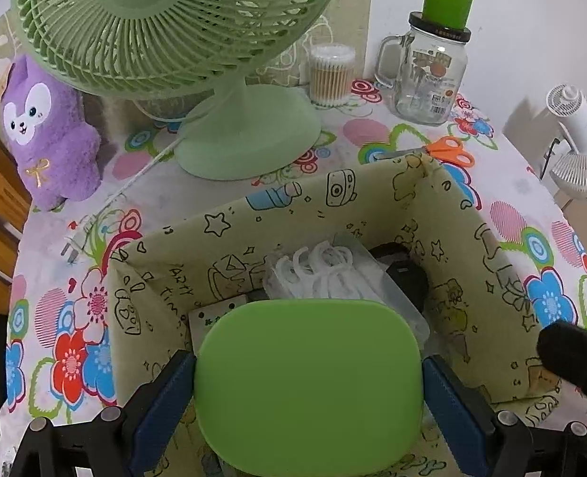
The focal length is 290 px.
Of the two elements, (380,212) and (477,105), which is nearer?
(380,212)

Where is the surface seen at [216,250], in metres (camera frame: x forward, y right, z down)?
(0.150, -0.041, 0.006)

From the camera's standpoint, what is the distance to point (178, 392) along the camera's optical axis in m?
0.09

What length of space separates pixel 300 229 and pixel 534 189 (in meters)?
0.33

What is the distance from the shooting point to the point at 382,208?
0.17 meters

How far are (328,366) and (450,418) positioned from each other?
0.05m

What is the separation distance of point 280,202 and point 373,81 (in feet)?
1.20

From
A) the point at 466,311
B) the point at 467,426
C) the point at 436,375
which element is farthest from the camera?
the point at 466,311

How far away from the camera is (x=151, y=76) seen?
0.15 meters

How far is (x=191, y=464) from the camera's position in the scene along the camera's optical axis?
107mm

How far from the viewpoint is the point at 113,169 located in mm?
320

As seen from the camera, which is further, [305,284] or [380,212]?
[380,212]

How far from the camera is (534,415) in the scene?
7.4 centimetres

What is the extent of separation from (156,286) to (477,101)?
2.173 ft

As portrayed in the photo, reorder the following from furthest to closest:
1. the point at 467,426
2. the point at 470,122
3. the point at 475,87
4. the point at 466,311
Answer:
1. the point at 475,87
2. the point at 470,122
3. the point at 466,311
4. the point at 467,426

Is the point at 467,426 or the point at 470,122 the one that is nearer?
the point at 467,426

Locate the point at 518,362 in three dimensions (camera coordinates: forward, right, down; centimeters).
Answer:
(10.5, 11.5, 5.9)

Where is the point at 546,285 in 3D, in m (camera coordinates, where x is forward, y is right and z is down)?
(0.204, 0.250, 0.037)

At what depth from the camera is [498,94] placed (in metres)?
0.47

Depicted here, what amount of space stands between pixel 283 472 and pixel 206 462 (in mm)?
70

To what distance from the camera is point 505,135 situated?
59.0 centimetres

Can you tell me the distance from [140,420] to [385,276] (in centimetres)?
14.7

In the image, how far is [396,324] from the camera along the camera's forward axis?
107 millimetres
